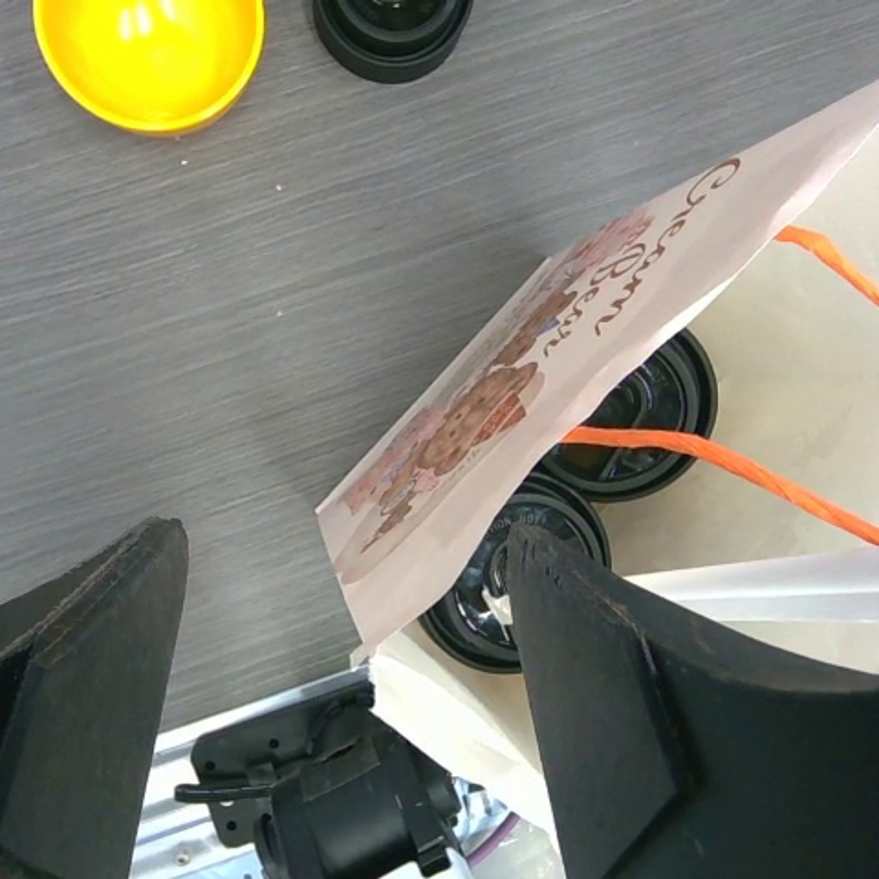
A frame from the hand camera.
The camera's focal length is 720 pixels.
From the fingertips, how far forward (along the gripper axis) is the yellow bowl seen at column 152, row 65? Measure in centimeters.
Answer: 32.8 cm forward.
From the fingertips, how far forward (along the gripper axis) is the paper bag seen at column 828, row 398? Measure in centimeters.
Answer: 11.7 cm forward.
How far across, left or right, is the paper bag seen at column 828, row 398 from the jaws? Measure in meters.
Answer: It comes to 0.195 m to the right.
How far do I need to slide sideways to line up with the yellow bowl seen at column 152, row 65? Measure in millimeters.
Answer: For the yellow bowl seen at column 152, row 65: 107 mm to the left.
